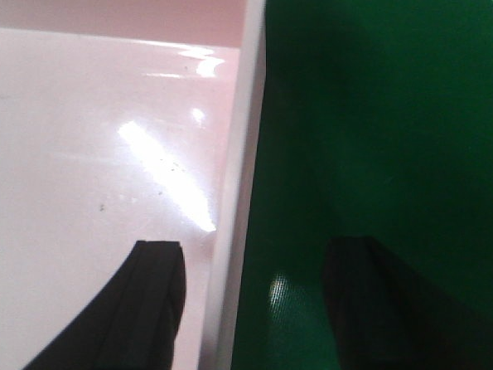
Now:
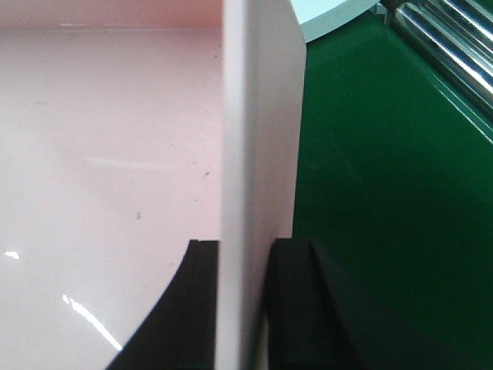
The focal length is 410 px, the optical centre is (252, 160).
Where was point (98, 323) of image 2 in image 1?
out of view
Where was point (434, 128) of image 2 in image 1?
[451, 14]
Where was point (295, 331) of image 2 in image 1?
on the gripper
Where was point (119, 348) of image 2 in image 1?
out of view
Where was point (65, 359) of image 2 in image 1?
out of view
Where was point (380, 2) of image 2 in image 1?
out of view
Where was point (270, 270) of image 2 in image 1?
on the gripper
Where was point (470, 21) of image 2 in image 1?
out of view
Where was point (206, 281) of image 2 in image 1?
on the gripper
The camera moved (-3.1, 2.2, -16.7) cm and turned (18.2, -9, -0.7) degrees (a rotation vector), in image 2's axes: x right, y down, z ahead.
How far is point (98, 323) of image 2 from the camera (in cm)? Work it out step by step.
In image 1: out of view, so can't triangulate
Depth ≈ 20.1 cm
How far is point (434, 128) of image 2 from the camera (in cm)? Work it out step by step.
In image 1: (451, 14)
Lens distortion: small
With the camera's turn undone = (451, 14) rotated by (-18.2, 9, 0.7) degrees = (524, 146)
Parallax in x = 524 - 434 = 90 px
Pixels from centre = 524 - 252 = 272 px
Depth = (focal length · move right - pixels from centre · move ahead) / parallax = (410 · (-3.1) - 272 · (-16.7)) / 90 = (-1271 - (-4542.4)) / 90 = 3271.4 / 90 = 36.3 cm
